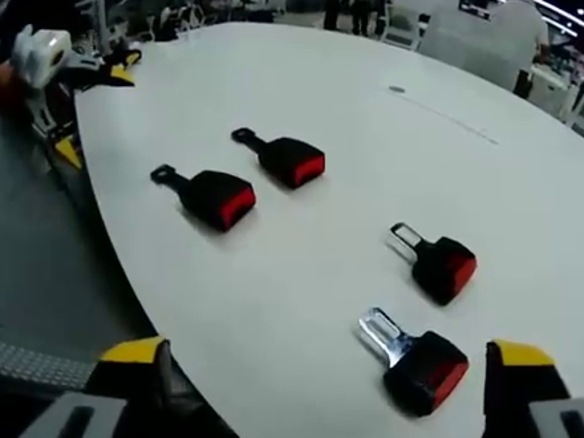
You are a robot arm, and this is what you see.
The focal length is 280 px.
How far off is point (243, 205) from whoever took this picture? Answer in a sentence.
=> Point (243, 205) sits 26.5 cm from the camera.
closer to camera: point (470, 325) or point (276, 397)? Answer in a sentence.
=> Of point (276, 397) and point (470, 325), the one nearer the lens is point (276, 397).
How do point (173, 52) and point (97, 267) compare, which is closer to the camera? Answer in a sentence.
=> Depth-wise, of point (173, 52) and point (97, 267), the nearer is point (97, 267).
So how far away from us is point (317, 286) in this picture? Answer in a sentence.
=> Looking through the camera, point (317, 286) is about 22.3 cm away.
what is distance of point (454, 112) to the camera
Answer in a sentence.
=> Point (454, 112) has a depth from the camera of 49.2 cm.
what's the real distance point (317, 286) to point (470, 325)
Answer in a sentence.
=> The actual distance between point (317, 286) and point (470, 325) is close to 13.7 cm.
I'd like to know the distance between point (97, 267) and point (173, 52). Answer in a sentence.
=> The distance separating point (97, 267) and point (173, 52) is roughly 99.8 cm.
